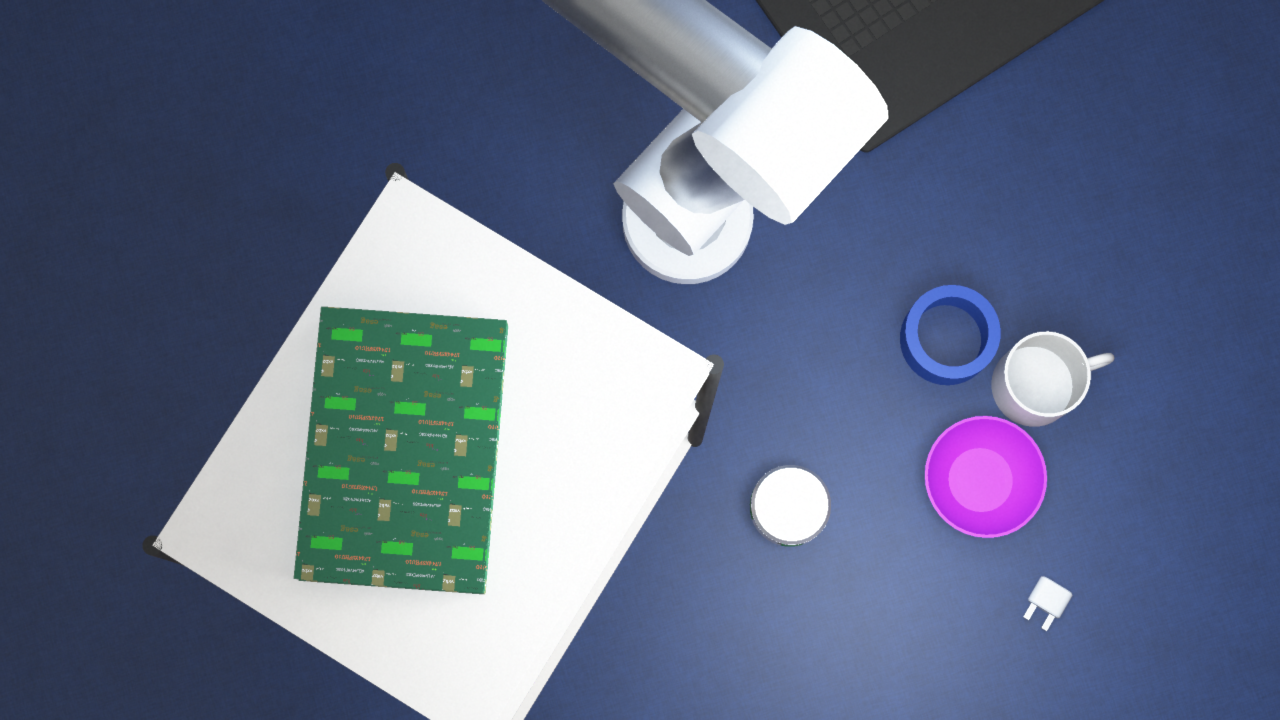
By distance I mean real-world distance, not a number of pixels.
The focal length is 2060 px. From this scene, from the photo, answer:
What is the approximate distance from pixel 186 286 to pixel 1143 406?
1051mm

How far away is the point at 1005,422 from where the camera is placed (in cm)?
219.4

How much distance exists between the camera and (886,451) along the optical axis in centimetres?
222.6

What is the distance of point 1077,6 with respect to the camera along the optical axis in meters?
2.297

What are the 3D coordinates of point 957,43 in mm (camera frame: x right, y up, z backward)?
(353, 352, -2289)

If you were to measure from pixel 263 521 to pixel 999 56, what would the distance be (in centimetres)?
103.2

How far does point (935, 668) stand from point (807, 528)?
8.00 inches

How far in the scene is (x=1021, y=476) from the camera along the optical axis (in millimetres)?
2212

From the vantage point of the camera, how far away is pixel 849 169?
2.277m

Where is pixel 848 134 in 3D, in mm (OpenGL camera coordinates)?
(166, 179, -1639)

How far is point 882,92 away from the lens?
2279mm

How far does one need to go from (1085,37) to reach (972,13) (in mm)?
131

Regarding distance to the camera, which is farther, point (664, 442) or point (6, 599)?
point (6, 599)

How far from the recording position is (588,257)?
2.259m

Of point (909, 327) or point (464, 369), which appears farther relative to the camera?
point (909, 327)

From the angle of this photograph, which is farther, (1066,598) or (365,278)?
(1066,598)

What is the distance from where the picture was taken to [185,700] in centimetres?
217.8
